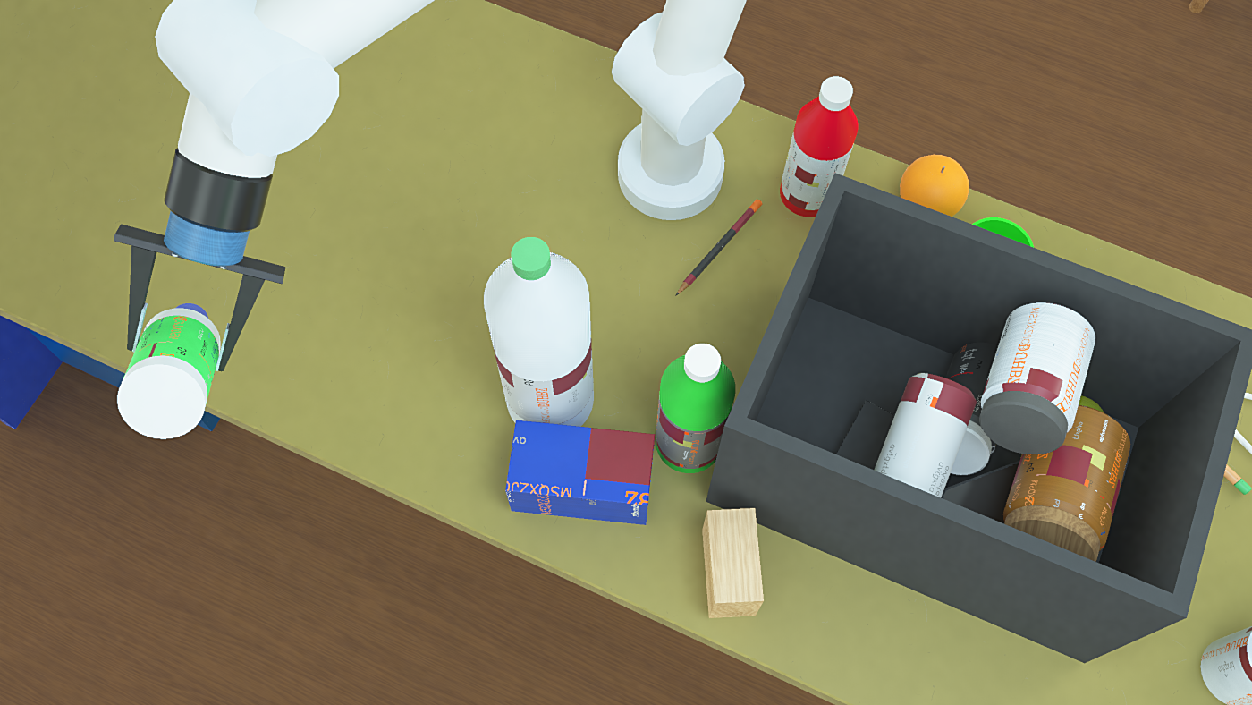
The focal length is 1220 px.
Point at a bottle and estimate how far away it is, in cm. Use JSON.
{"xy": [541, 335], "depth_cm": 99.4}
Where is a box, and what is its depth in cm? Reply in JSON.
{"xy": [580, 472], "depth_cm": 112.7}
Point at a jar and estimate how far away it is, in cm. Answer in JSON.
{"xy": [1072, 486], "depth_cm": 101.0}
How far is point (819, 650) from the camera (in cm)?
113.6
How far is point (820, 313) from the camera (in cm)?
126.7
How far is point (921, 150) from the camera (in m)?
2.42
